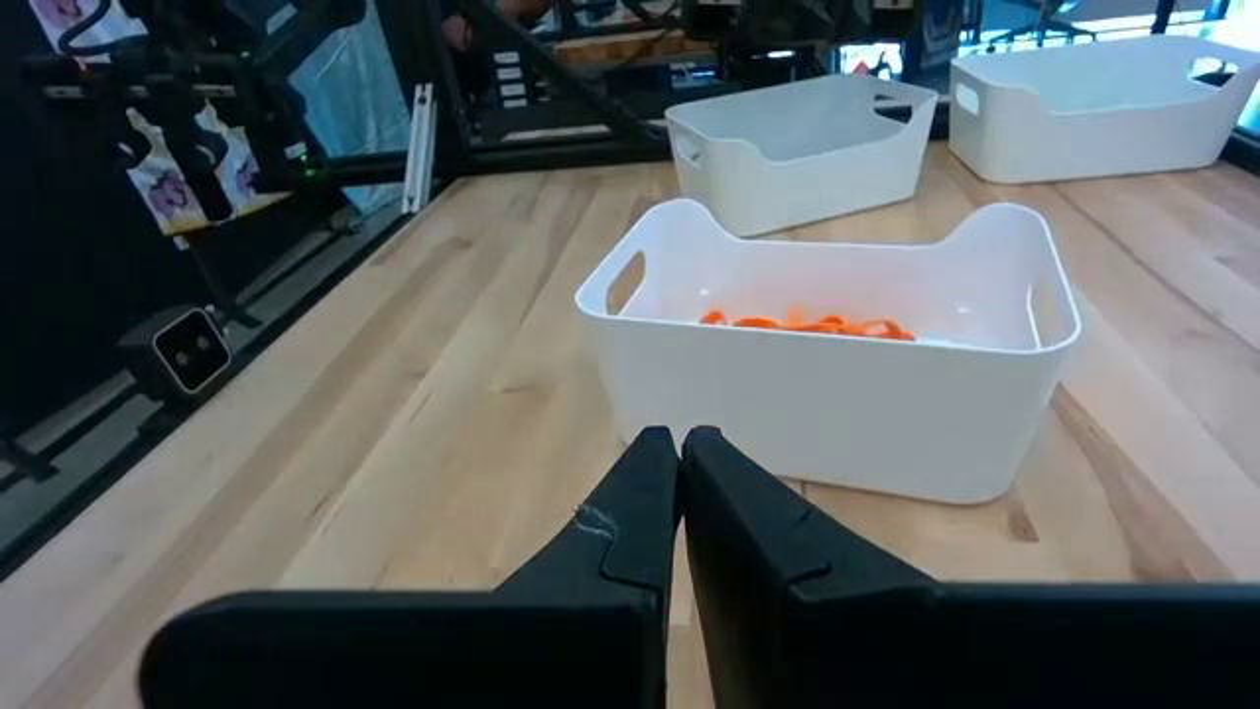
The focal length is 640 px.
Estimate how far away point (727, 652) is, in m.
0.078
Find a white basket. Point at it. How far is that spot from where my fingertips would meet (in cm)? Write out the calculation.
Where the fingertips would meet: pixel (689, 461), depth: about 10.9 cm
White basket: pixel (877, 414), depth: about 24.7 cm
Ahead = object depth - fingertip depth = 24.7 - 10.9 = 13.8 cm
Right of the fingertips: about 8.6 cm
Down from the fingertips: about 0.6 cm
Distance = sqrt(ahead^2 + right^2 + down^2) = sqrt(13.8^2 + 8.6^2 + 0.6^2) = 16.3 cm
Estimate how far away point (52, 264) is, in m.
1.111
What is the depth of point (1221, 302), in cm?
34.9
